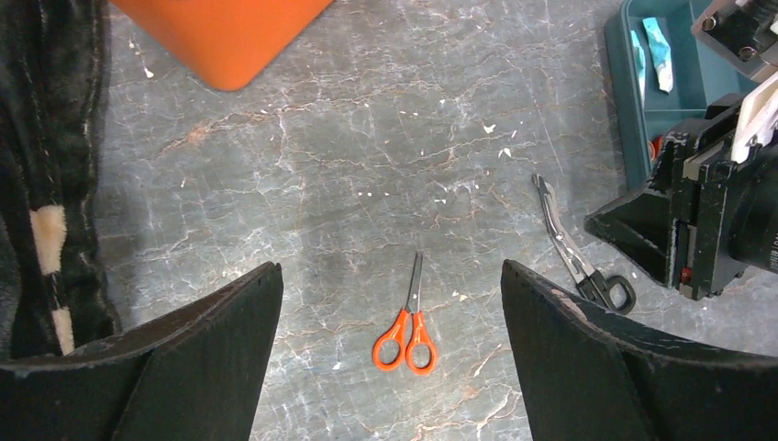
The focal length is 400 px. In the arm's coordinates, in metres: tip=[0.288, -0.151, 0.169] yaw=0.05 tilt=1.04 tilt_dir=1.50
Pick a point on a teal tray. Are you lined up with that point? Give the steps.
Teal tray: at (705, 77)
Going straight down, the gripper lands at: (352, 276)
Error right in the image ≈ 0.346 m
Error up in the image ≈ 0.189 m
Image right, in the arm's axes = (cos(yaw), sin(yaw)) = (cos(0.05), sin(0.05)) = (0.999, 0.050)
Image up, in the arm's axes = (-sin(yaw), cos(yaw)) = (-0.050, 0.999)
Move = error right · image right + error up · image up = 0.346 · (0.999, 0.050) + 0.189 · (-0.050, 0.999) = (0.336, 0.206) m
Goal = tip + move = (0.288, -0.151) + (0.336, 0.206) = (0.624, 0.055) m
Length of the move = √(0.336² + 0.206²) = 0.394 m
Lined up (within 0.02 m)? 0.394 ≥ 0.02, so no
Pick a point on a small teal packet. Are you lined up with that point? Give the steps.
Small teal packet: at (657, 41)
Going straight down, the gripper lands at: (352, 276)
Error right in the image ≈ 0.283 m
Error up in the image ≈ 0.214 m
Image right, in the arm's axes = (cos(yaw), sin(yaw)) = (cos(0.05), sin(0.05)) = (0.999, 0.050)
Image up, in the arm's axes = (-sin(yaw), cos(yaw)) = (-0.050, 0.999)
Move = error right · image right + error up · image up = 0.283 · (0.999, 0.050) + 0.214 · (-0.050, 0.999) = (0.272, 0.228) m
Goal = tip + move = (0.288, -0.151) + (0.272, 0.228) = (0.560, 0.077) m
Length of the move = √(0.272² + 0.228²) = 0.355 m
Lined up (within 0.02 m)? 0.355 ≥ 0.02, so no
